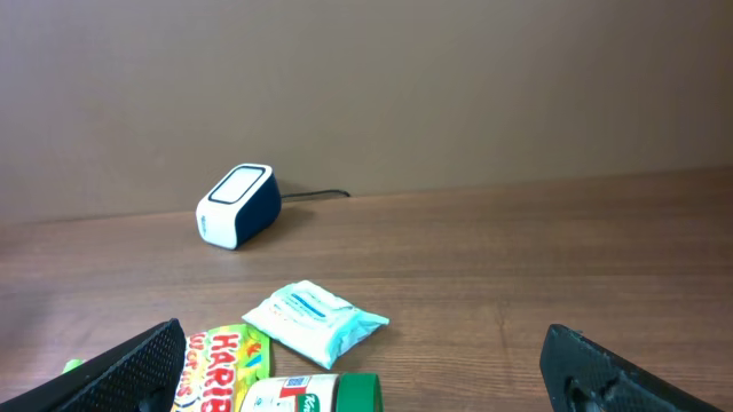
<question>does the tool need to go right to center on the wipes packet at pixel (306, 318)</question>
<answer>no</answer>
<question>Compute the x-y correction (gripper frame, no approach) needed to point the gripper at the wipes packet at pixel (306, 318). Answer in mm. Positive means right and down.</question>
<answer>[-54, 169]</answer>
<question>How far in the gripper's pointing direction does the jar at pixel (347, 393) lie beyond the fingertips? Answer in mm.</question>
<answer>83</answer>
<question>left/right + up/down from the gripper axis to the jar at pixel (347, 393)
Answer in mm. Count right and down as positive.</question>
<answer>[-10, 124]</answer>
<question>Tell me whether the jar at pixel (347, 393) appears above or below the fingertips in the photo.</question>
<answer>below</answer>
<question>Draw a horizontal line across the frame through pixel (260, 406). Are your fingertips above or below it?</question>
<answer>above</answer>
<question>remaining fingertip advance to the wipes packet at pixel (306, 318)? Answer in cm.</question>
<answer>19.8</answer>
